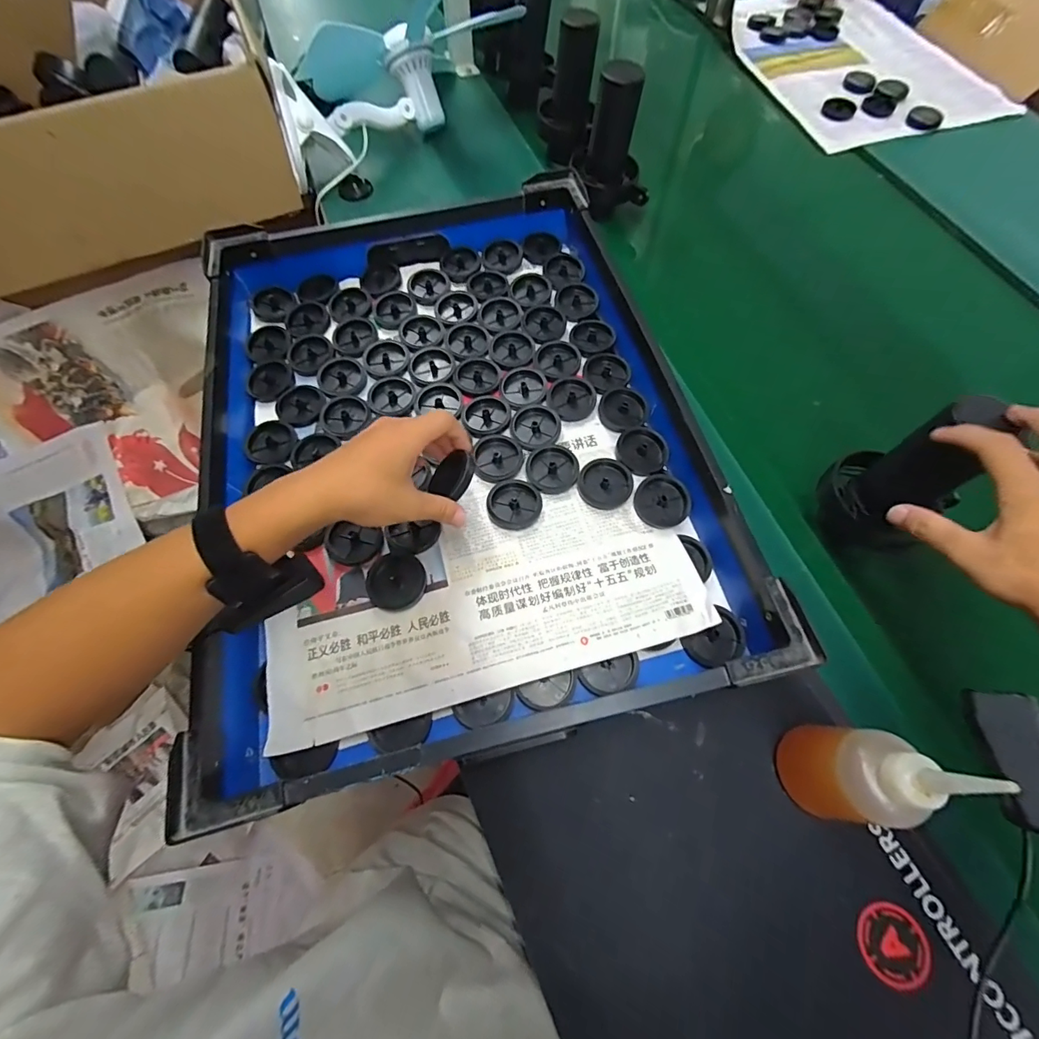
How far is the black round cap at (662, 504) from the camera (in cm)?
45.5
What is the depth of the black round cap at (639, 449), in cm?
47.5
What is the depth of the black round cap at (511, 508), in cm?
45.2
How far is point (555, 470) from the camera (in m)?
0.463
